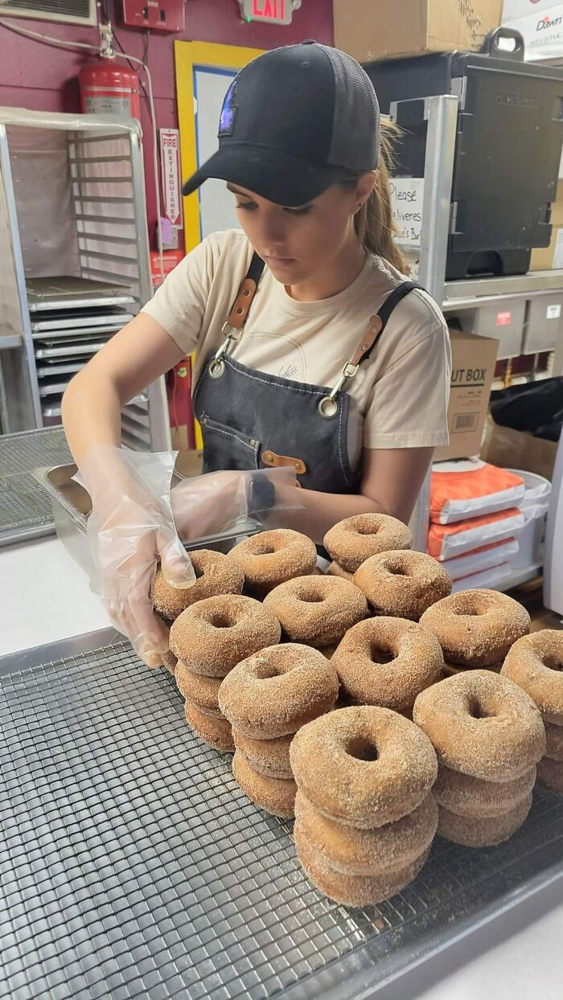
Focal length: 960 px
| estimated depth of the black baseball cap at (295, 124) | 3.5 ft. |
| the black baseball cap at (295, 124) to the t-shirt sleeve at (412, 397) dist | 1.3 ft. |
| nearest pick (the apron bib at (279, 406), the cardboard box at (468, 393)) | The apron bib. |
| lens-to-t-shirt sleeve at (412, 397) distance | 4.3 ft. |
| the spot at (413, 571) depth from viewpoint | 2.9 ft. |
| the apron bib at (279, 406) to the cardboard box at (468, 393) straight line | 3.1 ft. |
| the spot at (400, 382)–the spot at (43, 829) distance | 2.5 ft. |
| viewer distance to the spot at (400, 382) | 4.3 ft. |
